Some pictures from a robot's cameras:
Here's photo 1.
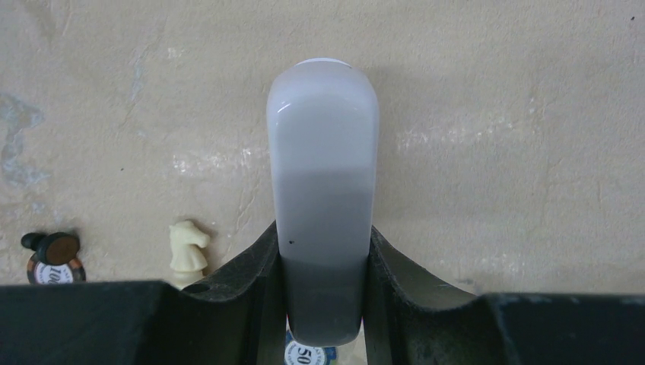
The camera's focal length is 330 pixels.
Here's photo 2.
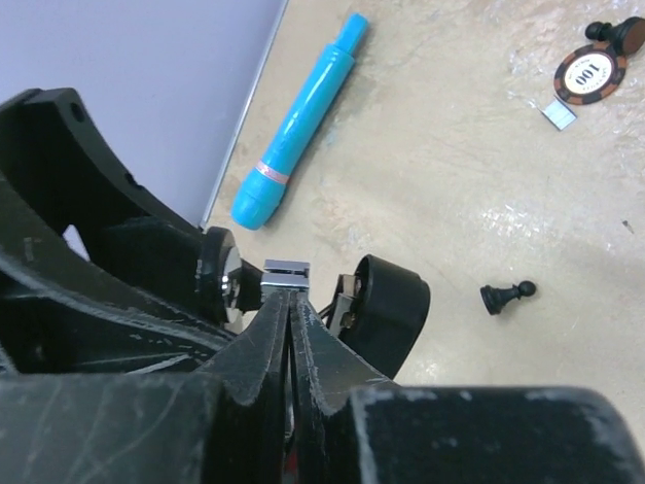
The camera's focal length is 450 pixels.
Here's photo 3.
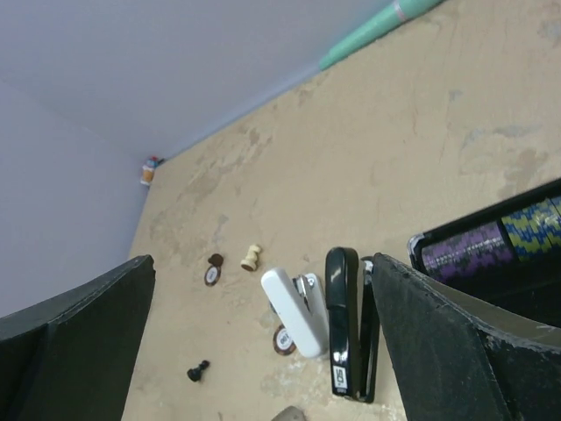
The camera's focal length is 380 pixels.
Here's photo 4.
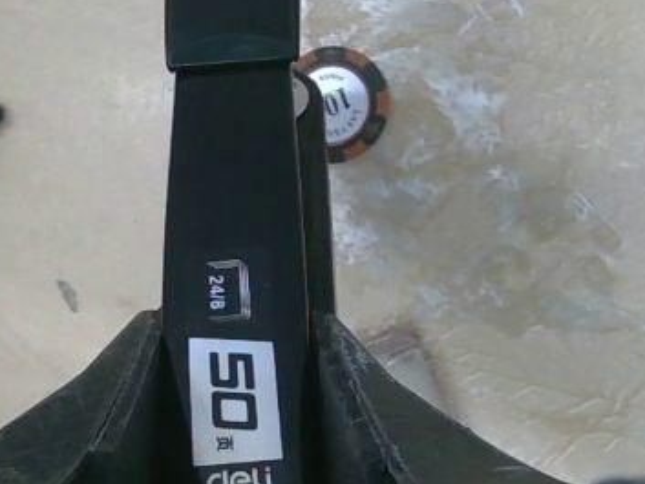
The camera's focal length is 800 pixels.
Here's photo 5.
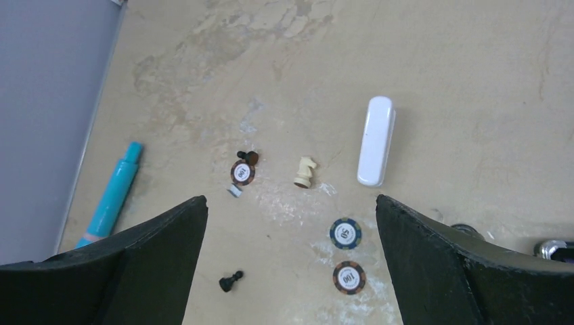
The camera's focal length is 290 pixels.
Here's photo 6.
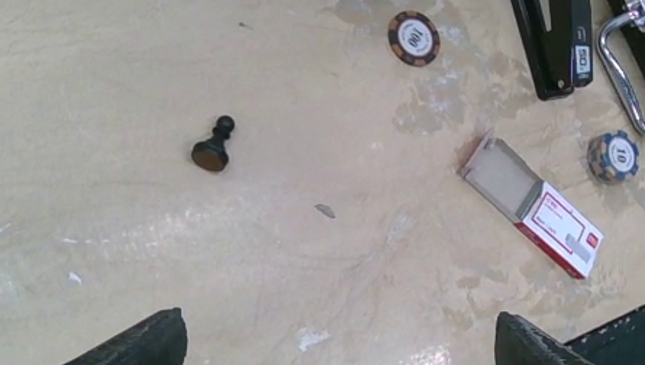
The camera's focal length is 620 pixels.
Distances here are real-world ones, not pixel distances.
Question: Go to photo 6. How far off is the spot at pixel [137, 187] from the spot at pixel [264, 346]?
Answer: Approximately 4.5 in.

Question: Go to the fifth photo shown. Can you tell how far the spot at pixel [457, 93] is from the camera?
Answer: Looks like 14.1 in.

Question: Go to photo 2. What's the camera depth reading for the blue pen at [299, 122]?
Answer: 17.5 in, roughly.

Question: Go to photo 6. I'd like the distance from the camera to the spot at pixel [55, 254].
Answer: Approximately 13.2 in.

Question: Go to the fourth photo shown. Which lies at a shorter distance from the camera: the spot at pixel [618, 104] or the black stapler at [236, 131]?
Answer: The black stapler at [236, 131] is closer to the camera.

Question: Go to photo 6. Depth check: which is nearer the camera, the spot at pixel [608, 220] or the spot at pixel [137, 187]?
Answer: the spot at pixel [137, 187]

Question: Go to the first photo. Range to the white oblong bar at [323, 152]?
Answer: The white oblong bar at [323, 152] sits about 3.1 in away.

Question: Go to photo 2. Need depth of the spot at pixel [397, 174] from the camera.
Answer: 15.4 in or so.

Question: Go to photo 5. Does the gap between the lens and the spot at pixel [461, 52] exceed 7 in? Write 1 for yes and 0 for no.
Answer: 1

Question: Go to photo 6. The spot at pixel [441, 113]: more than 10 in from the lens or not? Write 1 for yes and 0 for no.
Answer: 1

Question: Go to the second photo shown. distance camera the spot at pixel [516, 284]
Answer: It's roughly 12.4 in from the lens.

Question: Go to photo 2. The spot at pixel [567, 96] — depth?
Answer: About 12.1 in.

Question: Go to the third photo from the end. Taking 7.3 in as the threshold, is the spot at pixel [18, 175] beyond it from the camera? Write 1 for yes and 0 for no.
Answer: 1

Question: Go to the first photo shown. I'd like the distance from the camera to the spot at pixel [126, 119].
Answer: The camera is 7.7 in from the spot at pixel [126, 119].

